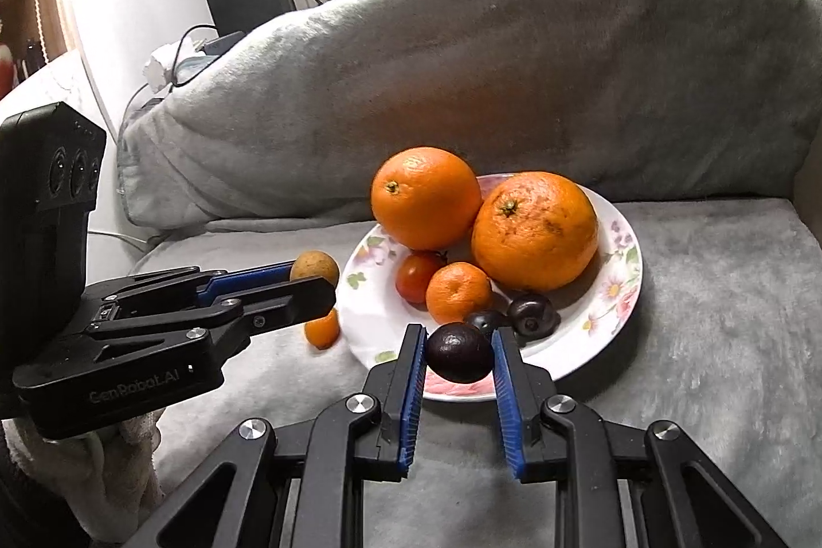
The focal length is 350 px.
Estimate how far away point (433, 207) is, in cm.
19.0
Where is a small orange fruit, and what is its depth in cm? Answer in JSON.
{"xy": [425, 196], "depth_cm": 18.8}
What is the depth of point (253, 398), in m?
0.192
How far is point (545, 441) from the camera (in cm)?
7.0
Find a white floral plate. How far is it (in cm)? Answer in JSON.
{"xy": [594, 305], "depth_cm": 17.1}
